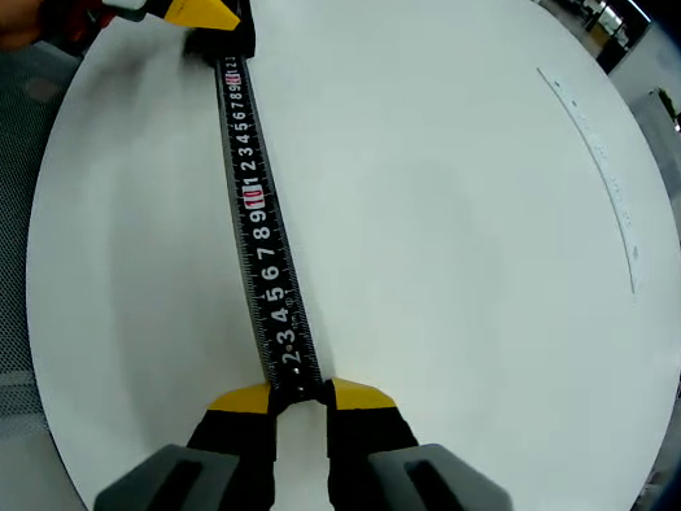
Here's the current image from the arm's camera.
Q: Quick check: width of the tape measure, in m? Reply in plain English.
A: Approximately 0.022 metres.
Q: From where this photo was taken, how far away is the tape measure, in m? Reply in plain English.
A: Estimated at 0.117 metres.
